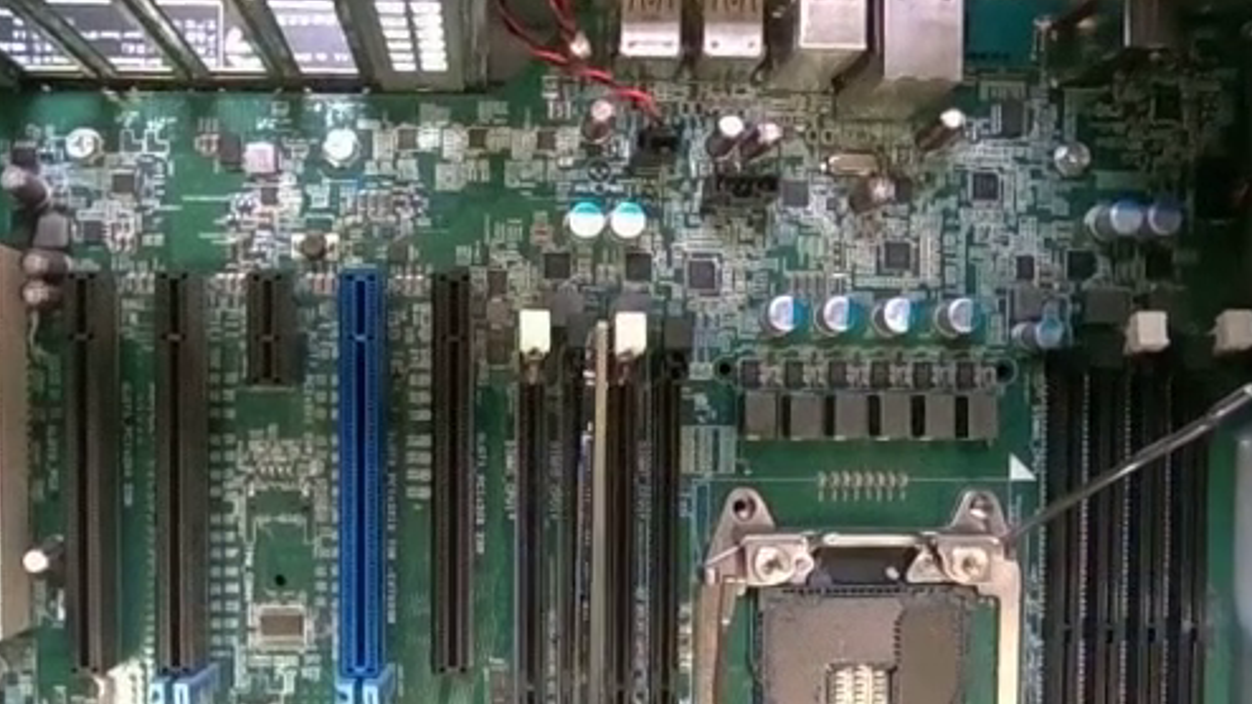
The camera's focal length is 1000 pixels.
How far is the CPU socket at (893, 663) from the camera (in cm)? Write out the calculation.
Actual size: about 7.7 cm
Edges: (695, 663), (1020, 663)
Size in pixels = 1020 - 695 = 325 px
Depth = focal length * actual size / size in pixels = 1000 * 7.7 / 325 = 23.7 cm
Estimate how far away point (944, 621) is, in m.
0.232
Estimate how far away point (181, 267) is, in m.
0.227
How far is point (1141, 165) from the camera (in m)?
0.233
